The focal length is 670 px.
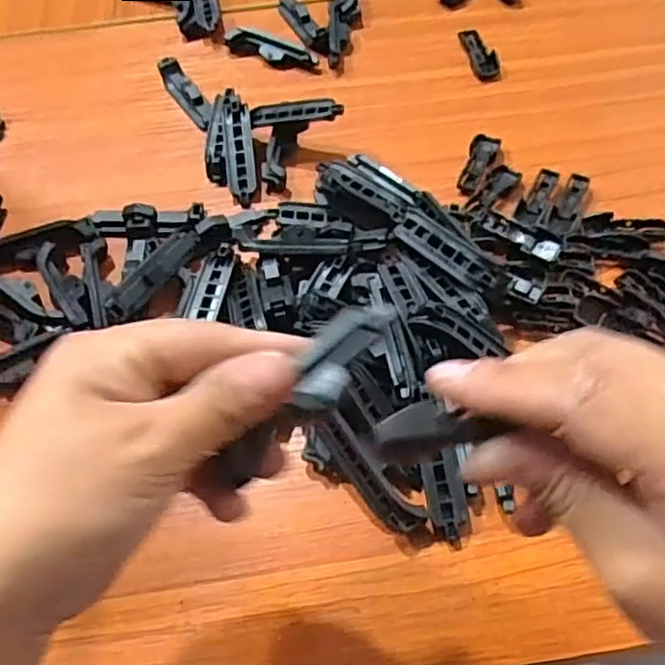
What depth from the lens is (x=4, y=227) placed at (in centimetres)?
42.9

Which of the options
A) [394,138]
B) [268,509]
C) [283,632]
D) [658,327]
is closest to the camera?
[283,632]

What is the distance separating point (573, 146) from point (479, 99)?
77mm

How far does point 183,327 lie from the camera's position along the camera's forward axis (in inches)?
8.11

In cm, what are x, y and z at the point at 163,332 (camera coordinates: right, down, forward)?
(-5.1, 0.0, 20.2)

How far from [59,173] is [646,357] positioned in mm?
408

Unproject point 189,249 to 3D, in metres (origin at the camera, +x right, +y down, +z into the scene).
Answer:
(-0.084, -0.049, 0.395)

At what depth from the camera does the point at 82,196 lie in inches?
17.35

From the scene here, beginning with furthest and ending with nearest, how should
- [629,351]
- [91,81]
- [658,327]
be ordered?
[91,81] → [658,327] → [629,351]

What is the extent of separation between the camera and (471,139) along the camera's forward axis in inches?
17.75

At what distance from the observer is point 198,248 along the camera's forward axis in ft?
1.301

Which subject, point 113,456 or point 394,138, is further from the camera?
point 394,138

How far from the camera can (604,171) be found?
434mm

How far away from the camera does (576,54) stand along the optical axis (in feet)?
1.640

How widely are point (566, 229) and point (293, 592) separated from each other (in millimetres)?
260

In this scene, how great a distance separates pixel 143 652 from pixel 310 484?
10.4cm

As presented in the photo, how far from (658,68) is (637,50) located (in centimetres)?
2.2

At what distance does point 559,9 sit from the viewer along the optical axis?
537mm

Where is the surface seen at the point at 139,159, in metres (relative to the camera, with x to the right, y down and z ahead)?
(-0.134, -0.120, 0.462)

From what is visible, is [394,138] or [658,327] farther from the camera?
[394,138]

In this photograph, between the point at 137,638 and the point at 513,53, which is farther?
the point at 513,53

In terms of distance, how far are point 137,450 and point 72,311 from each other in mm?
212

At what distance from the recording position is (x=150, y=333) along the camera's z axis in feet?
0.658
